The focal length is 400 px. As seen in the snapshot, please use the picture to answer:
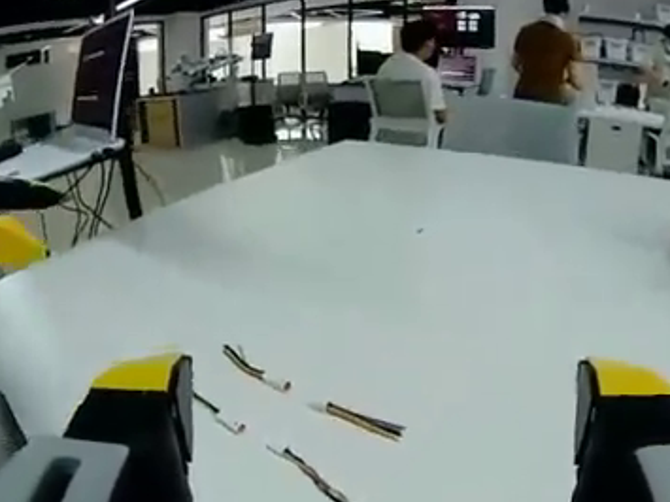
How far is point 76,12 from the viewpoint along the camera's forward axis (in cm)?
449.9

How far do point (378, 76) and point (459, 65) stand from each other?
43.54 inches

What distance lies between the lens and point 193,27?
5.618 meters

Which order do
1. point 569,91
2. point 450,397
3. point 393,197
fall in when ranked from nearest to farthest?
point 450,397
point 393,197
point 569,91

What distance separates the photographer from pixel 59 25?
4.461m

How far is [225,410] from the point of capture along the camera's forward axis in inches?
12.64

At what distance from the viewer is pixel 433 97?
2.249 metres

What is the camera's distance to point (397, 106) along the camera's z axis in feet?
7.932

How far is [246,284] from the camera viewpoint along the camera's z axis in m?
0.513

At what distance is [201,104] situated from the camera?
5.064 metres

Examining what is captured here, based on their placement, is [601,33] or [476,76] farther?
[601,33]

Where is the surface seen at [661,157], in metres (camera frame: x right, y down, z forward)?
(2.191, -0.548, 1.971)

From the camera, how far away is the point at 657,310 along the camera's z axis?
372mm

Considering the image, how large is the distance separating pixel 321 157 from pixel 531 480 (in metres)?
1.013

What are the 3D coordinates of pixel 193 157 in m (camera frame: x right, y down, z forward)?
(-1.771, -1.100, 4.627)

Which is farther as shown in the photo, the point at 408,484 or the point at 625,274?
the point at 625,274

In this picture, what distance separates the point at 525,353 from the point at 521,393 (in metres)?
0.057

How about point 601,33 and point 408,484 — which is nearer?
point 408,484

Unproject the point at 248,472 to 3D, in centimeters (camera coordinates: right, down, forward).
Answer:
(-6.8, 16.9, 26.4)

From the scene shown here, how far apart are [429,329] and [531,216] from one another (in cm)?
39.4

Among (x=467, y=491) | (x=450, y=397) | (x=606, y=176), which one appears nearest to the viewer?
(x=467, y=491)

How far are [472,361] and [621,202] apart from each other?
62.2cm

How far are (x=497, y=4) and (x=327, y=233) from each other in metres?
5.584
